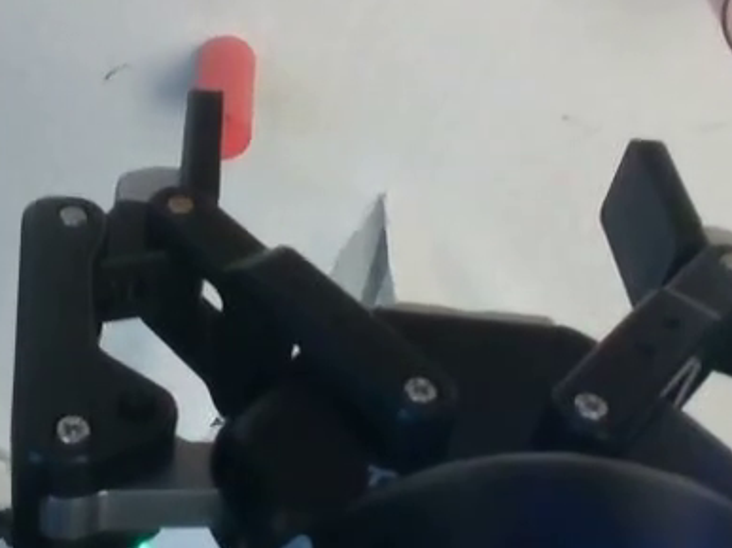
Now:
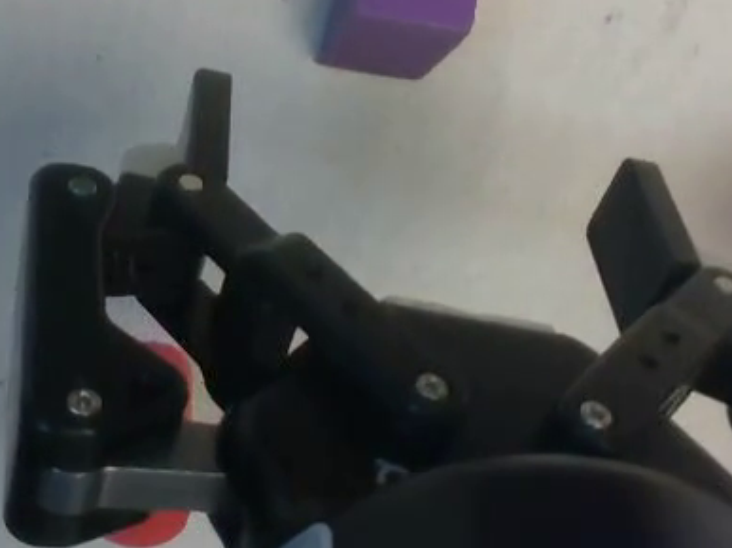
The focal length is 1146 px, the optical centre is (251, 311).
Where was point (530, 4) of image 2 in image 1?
out of view
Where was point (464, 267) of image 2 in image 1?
out of view
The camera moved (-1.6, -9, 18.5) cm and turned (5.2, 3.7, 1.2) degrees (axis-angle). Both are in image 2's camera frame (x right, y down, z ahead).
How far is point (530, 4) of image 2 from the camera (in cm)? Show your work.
Match in image 1: out of view, so can't triangulate
Estimated depth ≈ 29.6 cm
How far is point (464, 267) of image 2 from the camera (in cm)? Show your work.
Match in image 1: out of view, so can't triangulate
Estimated depth ≈ 35.1 cm
